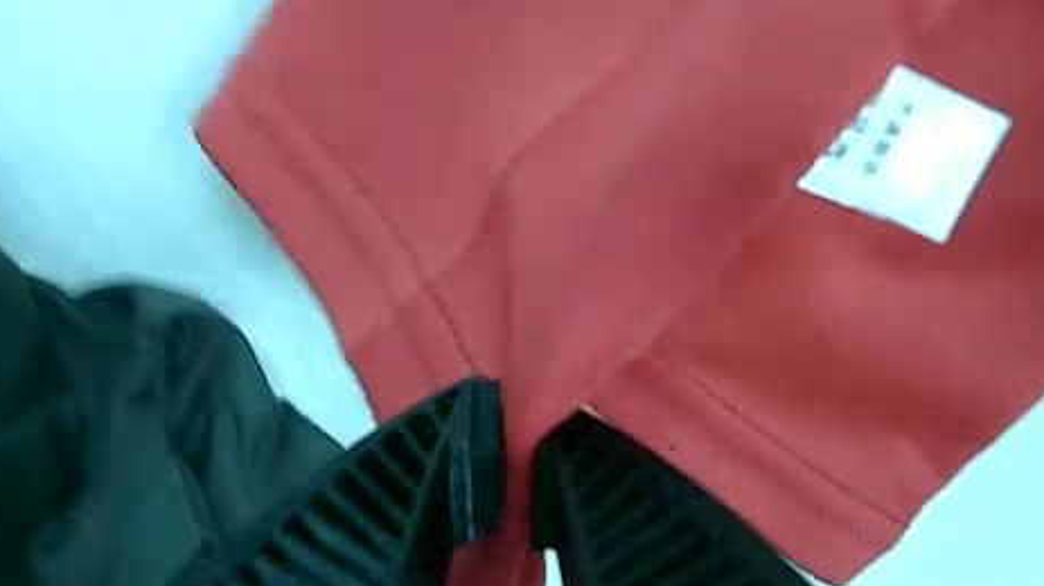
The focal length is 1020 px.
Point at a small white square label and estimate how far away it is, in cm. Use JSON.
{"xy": [905, 152], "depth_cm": 19.5}
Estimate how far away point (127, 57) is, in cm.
20.3
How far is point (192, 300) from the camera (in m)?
0.210
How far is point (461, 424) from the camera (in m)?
0.120
